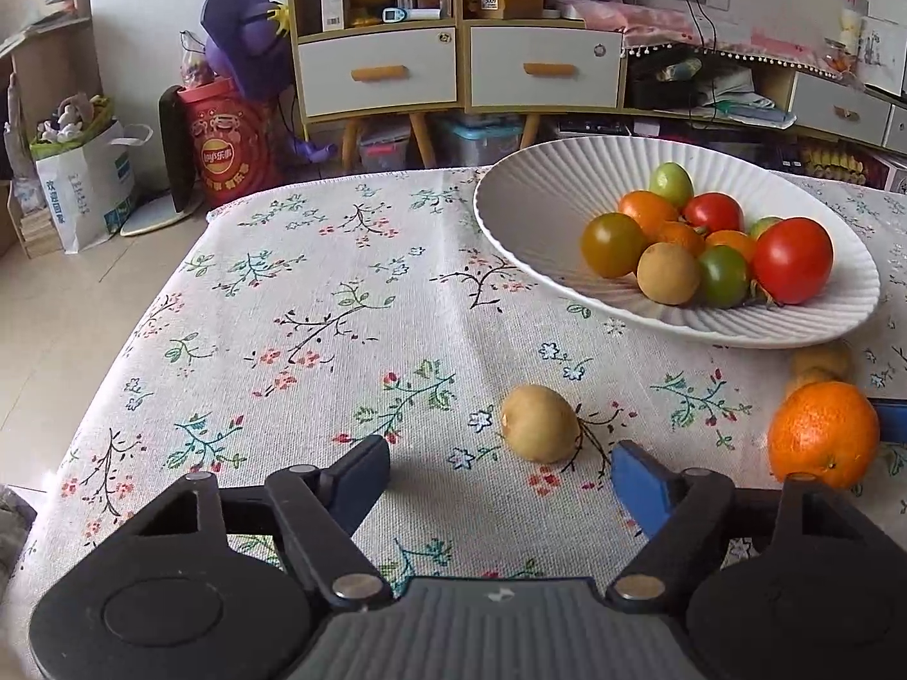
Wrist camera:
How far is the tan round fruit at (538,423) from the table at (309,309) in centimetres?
Roughly 13.5 cm in a straight line.

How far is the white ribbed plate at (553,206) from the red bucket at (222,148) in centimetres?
Roughly 112.5 cm in a straight line.

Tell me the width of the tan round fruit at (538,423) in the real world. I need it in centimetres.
Somewhere near 2.6 cm.

